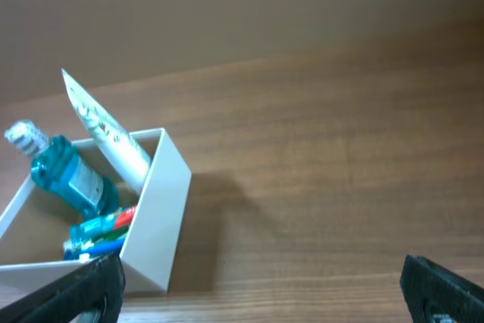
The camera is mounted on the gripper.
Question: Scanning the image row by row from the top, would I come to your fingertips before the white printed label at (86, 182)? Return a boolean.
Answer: false

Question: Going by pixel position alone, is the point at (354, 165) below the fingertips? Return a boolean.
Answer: false

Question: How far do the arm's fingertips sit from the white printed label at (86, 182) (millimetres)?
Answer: 390 millimetres

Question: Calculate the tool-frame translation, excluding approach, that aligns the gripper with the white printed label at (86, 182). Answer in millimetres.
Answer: left by 252 millimetres, down by 120 millimetres

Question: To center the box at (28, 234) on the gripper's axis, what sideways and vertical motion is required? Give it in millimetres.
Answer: left by 308 millimetres, down by 166 millimetres

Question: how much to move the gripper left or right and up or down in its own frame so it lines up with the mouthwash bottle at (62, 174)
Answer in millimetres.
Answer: left by 261 millimetres, down by 94 millimetres

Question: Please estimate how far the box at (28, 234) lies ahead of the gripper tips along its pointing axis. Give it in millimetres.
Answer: 219 millimetres

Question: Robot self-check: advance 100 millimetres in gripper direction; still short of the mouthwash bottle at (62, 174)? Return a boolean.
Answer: true

